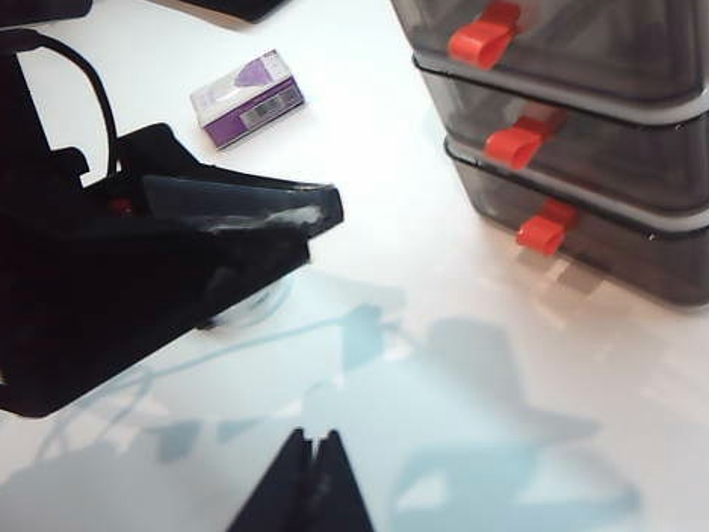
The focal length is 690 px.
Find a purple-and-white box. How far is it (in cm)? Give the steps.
Pixel: (238, 103)
Opposite edges: (200, 124), (290, 75)
Size in pixels = sqrt((290 - 200)**2 + (124 - 75)**2) = 102 px
Actual size ~ 7.2 cm
Distance = focal length * actual size / size in pixels = 690 * 7.2 / 102 = 48.7 cm
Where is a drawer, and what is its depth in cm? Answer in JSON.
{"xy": [650, 167], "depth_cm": 23.6}
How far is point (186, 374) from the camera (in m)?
0.355
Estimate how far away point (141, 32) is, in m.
0.744
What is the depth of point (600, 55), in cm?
21.5
